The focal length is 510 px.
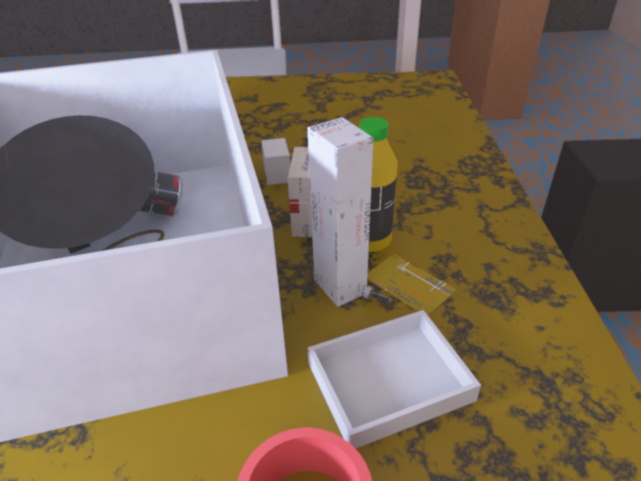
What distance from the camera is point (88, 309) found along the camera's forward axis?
1.189 ft

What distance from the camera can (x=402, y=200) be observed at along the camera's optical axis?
68.4 cm

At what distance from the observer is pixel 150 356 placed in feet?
1.332

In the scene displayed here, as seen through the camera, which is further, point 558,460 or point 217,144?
point 217,144

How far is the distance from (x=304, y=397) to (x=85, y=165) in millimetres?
361

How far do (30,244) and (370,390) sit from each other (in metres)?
0.363

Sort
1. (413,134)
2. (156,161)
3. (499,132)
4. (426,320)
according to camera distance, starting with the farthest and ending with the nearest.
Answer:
1. (499,132)
2. (413,134)
3. (156,161)
4. (426,320)

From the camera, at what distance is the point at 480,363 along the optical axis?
0.471 meters

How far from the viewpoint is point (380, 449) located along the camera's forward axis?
16.07 inches

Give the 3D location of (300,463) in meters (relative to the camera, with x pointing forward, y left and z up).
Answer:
(0.388, 0.016, -0.170)

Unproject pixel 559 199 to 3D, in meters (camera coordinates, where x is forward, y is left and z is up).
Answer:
(1.433, -0.672, 0.116)

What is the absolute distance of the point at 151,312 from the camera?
1.242ft

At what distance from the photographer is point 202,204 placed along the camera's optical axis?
0.683 m

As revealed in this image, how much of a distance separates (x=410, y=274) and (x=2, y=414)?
401 mm

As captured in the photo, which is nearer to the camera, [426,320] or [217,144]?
[426,320]

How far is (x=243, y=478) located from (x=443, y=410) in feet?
0.580

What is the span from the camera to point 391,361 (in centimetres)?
47.2

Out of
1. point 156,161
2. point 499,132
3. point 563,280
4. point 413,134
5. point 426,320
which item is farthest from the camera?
point 499,132

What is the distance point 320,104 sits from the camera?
93.2 centimetres

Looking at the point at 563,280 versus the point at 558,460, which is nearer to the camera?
the point at 558,460

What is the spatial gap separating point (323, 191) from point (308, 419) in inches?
7.84

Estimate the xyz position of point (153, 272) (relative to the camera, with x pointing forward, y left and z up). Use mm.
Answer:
(357, 117, -22)

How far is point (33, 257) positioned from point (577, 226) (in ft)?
4.110
